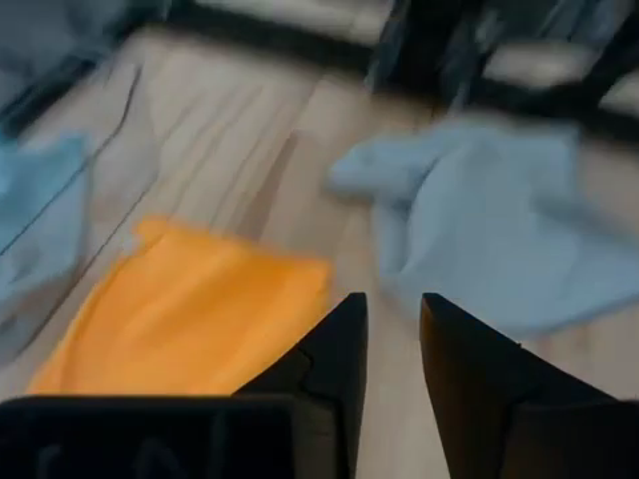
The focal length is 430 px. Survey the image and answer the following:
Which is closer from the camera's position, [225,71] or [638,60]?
[638,60]

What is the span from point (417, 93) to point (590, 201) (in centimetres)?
23.8

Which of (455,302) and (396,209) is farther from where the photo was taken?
(396,209)

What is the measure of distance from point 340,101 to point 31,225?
1.105 ft

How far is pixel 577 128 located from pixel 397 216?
27.9cm

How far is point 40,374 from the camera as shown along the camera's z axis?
31.1 centimetres

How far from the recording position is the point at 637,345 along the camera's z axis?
1.118 feet

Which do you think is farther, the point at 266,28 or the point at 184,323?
the point at 266,28

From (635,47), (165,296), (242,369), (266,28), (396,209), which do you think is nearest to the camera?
(242,369)

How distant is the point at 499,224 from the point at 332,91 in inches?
10.41

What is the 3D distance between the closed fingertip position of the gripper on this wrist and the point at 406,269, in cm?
24.6

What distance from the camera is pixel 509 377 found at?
2.43 inches

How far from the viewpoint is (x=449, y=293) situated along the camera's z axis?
1.143 ft

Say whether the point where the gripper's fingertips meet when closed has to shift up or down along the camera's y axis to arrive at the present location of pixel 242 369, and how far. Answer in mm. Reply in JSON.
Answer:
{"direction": "down", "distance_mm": 70}

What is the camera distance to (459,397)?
0.249 feet

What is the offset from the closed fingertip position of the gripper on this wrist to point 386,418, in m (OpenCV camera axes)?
(0.028, 0.109, 0.197)

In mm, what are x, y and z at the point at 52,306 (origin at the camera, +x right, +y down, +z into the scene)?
(-198, 50, 339)

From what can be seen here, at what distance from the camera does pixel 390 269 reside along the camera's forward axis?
1.202 ft

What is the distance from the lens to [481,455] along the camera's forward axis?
67 mm

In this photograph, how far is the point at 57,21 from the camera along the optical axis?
56.0cm

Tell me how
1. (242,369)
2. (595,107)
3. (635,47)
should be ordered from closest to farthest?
(242,369) → (635,47) → (595,107)

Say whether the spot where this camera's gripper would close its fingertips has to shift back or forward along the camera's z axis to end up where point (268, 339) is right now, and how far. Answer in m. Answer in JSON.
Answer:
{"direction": "forward", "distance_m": 0.209}

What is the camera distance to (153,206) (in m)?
0.42

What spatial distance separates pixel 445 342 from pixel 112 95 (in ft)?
1.75

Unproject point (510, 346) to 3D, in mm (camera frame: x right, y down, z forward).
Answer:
(34, 19, 73)

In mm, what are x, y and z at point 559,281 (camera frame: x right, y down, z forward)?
(217, 38, 369)

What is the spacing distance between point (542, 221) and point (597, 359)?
0.450ft
